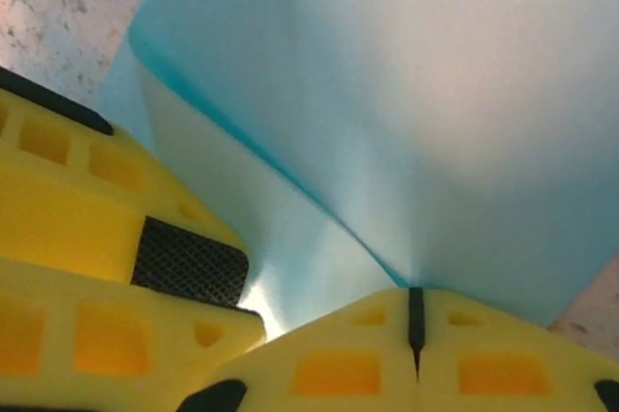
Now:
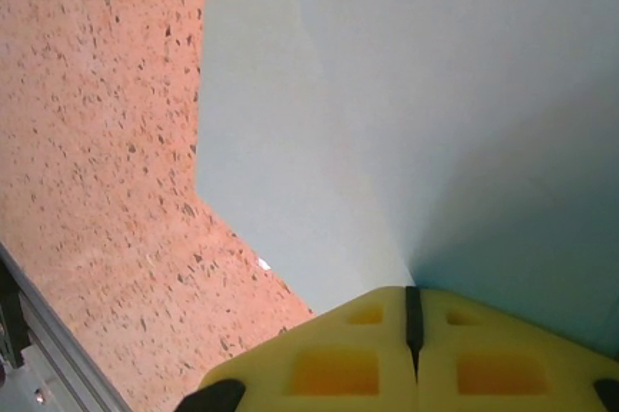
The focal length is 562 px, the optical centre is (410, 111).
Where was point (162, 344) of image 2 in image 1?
out of view
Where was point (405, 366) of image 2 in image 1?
on the gripper
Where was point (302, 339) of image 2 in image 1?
on the gripper
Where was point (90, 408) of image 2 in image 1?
out of view
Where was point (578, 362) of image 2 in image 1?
on the gripper
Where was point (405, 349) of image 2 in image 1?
on the gripper
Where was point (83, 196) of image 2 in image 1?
out of view
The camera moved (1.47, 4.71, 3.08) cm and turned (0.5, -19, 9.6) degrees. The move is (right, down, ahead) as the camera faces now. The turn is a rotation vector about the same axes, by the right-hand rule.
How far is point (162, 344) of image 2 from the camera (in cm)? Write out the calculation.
Same point in image 1: out of view, so can't triangulate
Depth: about 18.6 cm
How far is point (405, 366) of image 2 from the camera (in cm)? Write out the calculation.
Same point in image 1: it moves with the camera, so can't triangulate
Depth: about 6.5 cm
